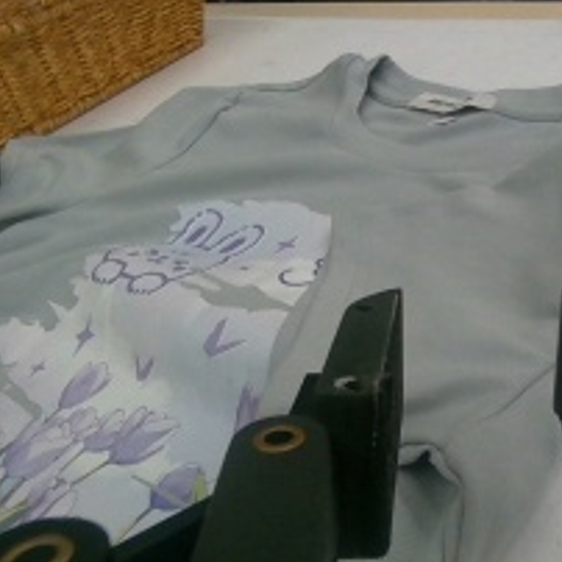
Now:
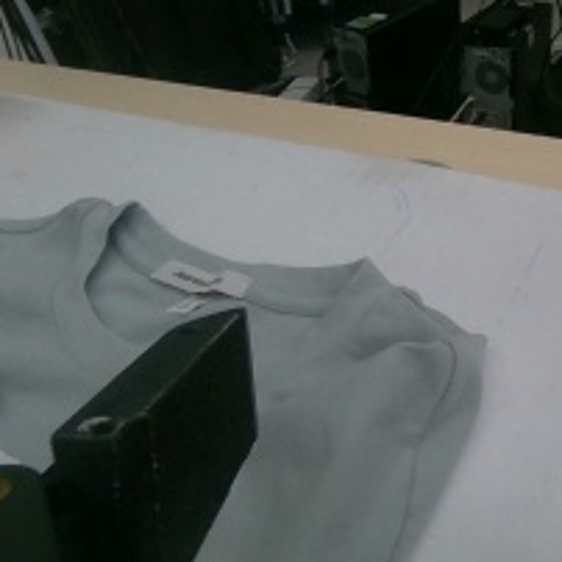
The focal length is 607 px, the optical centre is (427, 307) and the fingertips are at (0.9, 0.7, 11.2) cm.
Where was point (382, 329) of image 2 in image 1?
out of view
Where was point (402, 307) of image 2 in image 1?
out of view
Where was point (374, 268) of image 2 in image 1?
out of view
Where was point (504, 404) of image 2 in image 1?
out of view
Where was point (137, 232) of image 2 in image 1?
[387, 81]
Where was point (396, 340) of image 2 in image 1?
out of view
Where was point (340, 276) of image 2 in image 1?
out of view
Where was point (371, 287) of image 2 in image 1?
out of view
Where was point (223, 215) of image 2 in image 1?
[457, 67]
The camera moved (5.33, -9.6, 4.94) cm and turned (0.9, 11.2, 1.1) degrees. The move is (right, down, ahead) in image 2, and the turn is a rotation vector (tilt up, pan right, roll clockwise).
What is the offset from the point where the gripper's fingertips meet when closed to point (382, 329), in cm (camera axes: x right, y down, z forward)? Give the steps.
Match in image 1: out of view, so can't triangulate
Depth by eye ≈ 25.0 cm
Right of the camera = (x - centre x) * depth / focal length = (382 - 427) * 25.0 / 607 = -1.9 cm
Down from the camera = (y - centre y) * depth / focal length = (329 - 307) * 25.0 / 607 = 0.9 cm
Offset = (right, down, depth) - fingertips = (-1.9, 0.9, 25.0) - (0.9, 0.7, 11.2) = (-2.8, 0.2, 13.8) cm
If I closed now, would that point be between the fingertips? no
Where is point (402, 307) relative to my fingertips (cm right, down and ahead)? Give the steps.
Match in image 1: out of view, so can't triangulate
Depth by eye ≈ 25.4 cm
Right of the camera = (x - centre x) * depth / focal length = (402 - 427) * 25.4 / 607 = -1.0 cm
Down from the camera = (y - centre y) * depth / focal length = (307 - 307) * 25.4 / 607 = 0.0 cm
Offset = (right, down, depth) - fingertips = (-1.0, 0.0, 25.4) - (0.9, 0.7, 11.2) = (-1.9, -0.7, 14.2) cm
If I closed now, would that point be between the fingertips? no
